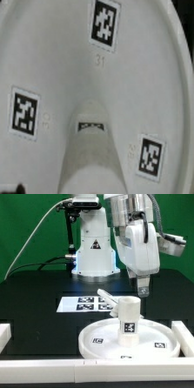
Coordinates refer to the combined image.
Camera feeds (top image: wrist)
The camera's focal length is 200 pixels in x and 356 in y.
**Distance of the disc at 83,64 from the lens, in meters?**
0.184 m

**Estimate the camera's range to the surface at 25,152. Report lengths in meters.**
0.190 m

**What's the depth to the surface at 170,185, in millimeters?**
203 mm

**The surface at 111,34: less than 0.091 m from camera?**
no

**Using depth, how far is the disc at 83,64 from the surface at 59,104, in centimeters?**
3.1 cm

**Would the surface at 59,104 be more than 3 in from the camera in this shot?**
yes

